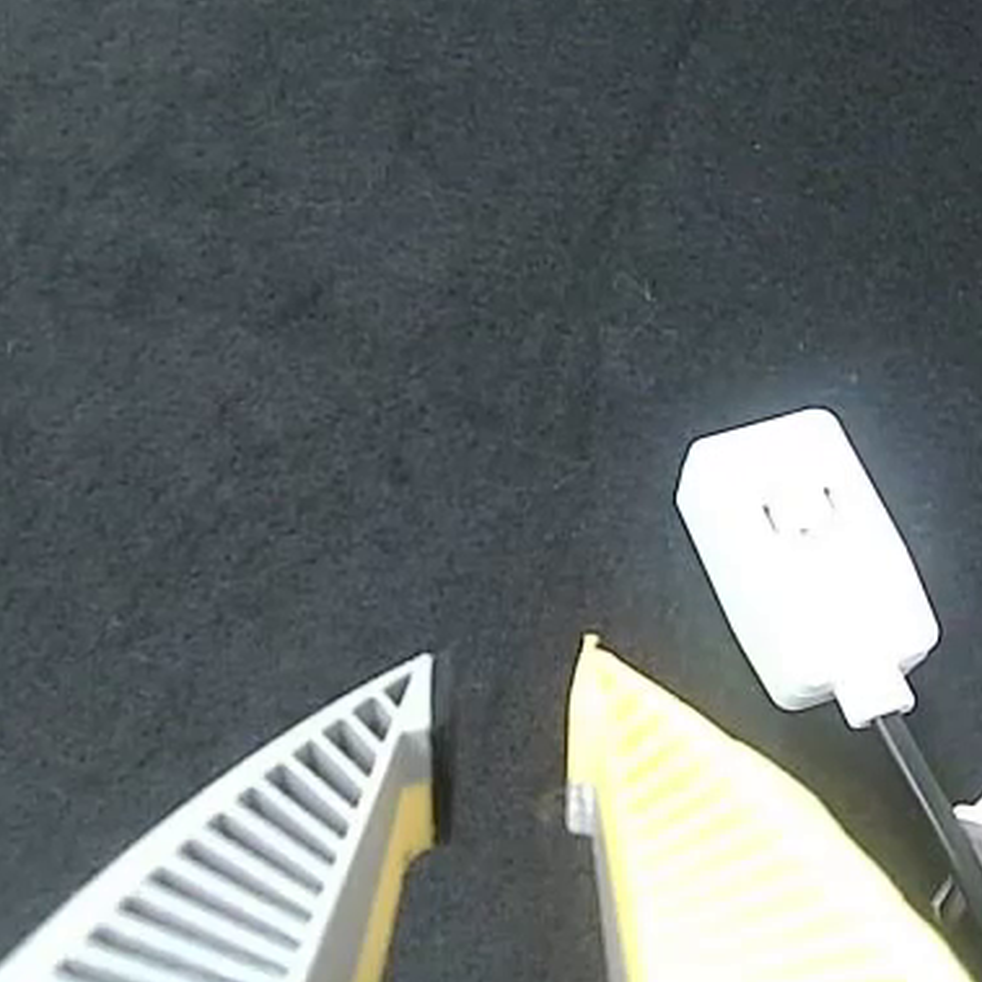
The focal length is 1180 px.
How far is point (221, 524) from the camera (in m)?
0.227
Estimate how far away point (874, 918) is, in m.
0.089
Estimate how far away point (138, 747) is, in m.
0.206
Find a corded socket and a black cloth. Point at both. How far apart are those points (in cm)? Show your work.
Corded socket: at (801, 548), depth ≈ 20.4 cm
Black cloth: at (237, 288), depth ≈ 25.2 cm
Gap across the image ≈ 12.1 cm
Depth gap = 25.2 − 20.4 = 4.8 cm
Distance = √(gap across the image² + depth gap²) = √(12.1² + 4.8²) = 13.0 cm
